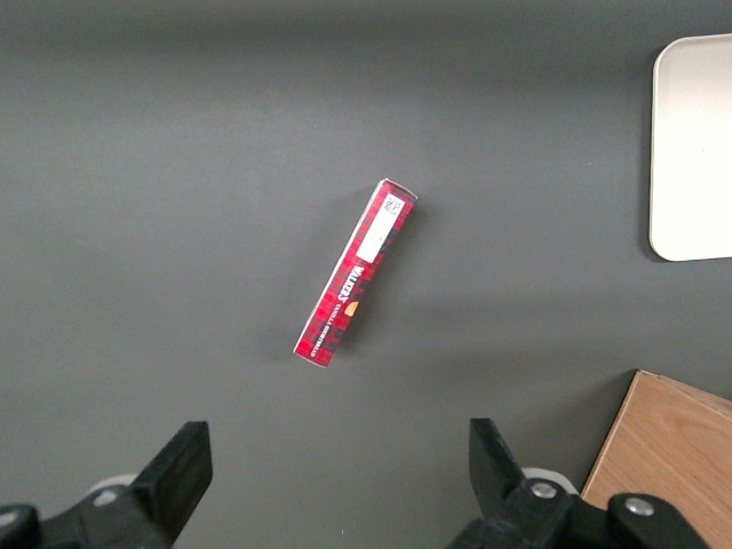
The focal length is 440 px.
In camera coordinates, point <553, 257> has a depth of 56.5 centimeters.
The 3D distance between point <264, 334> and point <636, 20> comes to 59.4 centimeters.
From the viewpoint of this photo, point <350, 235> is 55.5 centimeters away.
